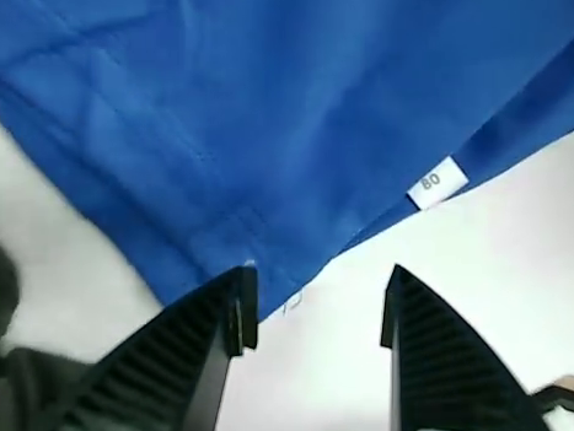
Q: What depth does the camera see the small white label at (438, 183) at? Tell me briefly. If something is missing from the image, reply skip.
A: Along the camera's viewing axis, the small white label at (438, 183) is 15.8 cm out.
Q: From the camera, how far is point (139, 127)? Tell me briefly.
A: Point (139, 127) has a depth from the camera of 14.5 cm.
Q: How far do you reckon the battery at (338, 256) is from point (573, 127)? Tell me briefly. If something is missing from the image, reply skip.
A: skip
